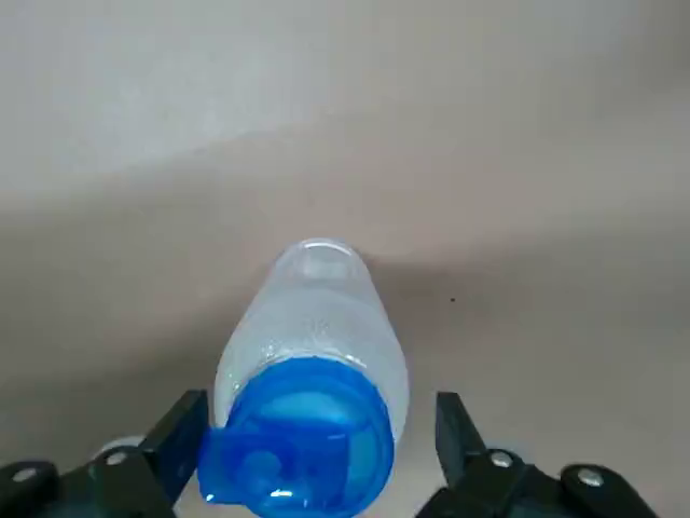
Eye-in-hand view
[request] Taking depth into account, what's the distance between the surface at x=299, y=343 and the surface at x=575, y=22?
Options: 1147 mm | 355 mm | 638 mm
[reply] 355 mm
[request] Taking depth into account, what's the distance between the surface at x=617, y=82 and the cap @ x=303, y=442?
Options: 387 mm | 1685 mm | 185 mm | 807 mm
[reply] 387 mm
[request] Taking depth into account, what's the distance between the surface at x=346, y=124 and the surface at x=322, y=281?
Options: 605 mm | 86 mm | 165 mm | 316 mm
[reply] 165 mm
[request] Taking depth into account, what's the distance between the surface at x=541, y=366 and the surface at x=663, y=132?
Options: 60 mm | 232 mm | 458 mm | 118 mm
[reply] 232 mm
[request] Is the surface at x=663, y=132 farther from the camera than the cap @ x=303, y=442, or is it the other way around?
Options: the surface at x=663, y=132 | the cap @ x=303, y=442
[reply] the surface at x=663, y=132
